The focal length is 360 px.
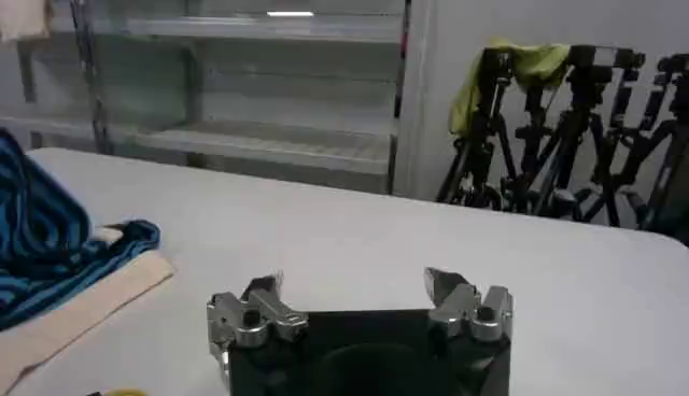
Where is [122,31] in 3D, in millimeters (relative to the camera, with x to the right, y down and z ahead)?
(-733, -559, 1140)

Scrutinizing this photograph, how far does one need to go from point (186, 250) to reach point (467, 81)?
96.5cm

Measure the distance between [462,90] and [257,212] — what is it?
0.839m

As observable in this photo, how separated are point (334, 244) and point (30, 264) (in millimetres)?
297

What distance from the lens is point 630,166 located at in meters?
1.131

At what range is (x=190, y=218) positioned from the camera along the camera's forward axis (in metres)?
0.480

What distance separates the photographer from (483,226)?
50.5 cm

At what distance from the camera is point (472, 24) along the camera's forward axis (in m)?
1.322

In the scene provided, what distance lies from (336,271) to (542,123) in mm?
898

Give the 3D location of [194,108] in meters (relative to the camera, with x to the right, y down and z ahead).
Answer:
(-0.665, -0.416, 1.528)

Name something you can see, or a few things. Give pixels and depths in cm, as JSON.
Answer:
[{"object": "shirt", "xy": [43, 253], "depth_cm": 32.7}]

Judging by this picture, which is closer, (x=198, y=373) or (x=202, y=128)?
(x=198, y=373)

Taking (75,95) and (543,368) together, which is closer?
(543,368)

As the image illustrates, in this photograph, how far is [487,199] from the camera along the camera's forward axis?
1066 millimetres

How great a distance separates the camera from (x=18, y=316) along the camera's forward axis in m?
0.285

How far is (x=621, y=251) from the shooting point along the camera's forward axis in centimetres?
45.4

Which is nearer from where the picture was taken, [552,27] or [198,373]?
[198,373]

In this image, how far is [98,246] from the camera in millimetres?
365
